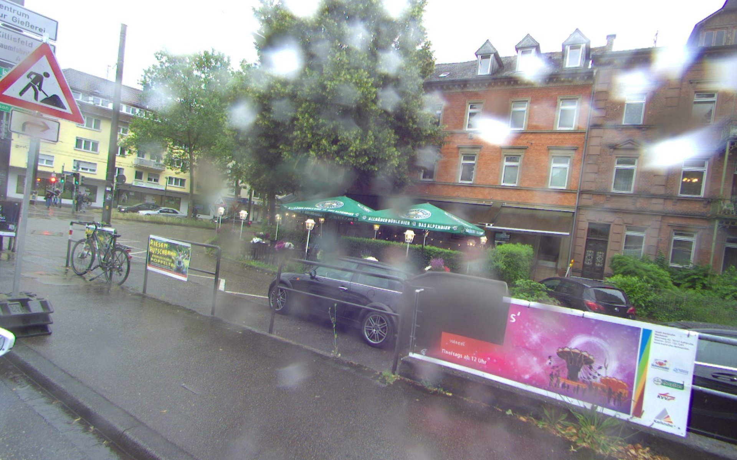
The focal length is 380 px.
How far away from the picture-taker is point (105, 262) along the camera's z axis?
730cm

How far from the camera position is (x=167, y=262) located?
6521 millimetres

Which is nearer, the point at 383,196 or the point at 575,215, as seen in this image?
the point at 575,215

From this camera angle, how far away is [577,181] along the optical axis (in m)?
22.3

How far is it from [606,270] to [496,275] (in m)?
13.5

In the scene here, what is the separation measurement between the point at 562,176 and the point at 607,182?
7.88 ft

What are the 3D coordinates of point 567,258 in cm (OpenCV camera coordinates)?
(1163, 102, 2238)

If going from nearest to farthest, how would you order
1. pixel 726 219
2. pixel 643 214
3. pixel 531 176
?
pixel 726 219, pixel 643 214, pixel 531 176

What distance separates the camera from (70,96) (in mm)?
4147

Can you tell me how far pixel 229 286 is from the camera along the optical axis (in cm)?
1064

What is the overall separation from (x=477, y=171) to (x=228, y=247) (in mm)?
16215

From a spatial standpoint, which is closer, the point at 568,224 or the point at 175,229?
the point at 568,224

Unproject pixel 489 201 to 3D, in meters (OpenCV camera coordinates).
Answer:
(7.73, -2.43, 24.61)

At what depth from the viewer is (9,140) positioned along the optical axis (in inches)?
376

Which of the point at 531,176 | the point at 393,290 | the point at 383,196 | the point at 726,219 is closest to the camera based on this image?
the point at 393,290

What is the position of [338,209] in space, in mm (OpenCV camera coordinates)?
(-1314, -1210, 15574)

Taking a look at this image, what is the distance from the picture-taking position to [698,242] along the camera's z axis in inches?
769

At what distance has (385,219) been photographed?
14101 mm

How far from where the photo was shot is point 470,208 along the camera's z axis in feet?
81.0

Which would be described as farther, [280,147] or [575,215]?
[575,215]

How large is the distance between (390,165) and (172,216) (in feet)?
89.0

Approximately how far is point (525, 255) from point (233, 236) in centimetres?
1348

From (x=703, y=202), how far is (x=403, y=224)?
17.0m
